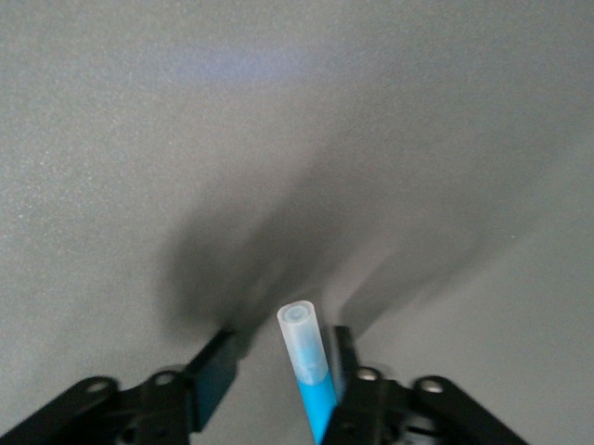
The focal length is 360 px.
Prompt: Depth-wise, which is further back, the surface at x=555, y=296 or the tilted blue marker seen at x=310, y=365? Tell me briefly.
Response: the surface at x=555, y=296

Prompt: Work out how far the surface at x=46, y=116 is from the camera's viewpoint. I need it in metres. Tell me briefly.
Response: 0.10m, roughly.

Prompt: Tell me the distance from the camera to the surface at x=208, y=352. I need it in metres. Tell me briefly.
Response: 0.13m from the camera.

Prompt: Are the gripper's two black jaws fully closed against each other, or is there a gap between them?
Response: Open, with a gap

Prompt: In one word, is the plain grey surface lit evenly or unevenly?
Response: Unevenly

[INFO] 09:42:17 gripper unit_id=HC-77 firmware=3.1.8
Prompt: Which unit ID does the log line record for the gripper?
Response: The log line records the unit ID as HC-77.

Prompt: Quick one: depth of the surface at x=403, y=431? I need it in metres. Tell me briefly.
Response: 0.10m from the camera.

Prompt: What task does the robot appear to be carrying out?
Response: Picking up or placing an object

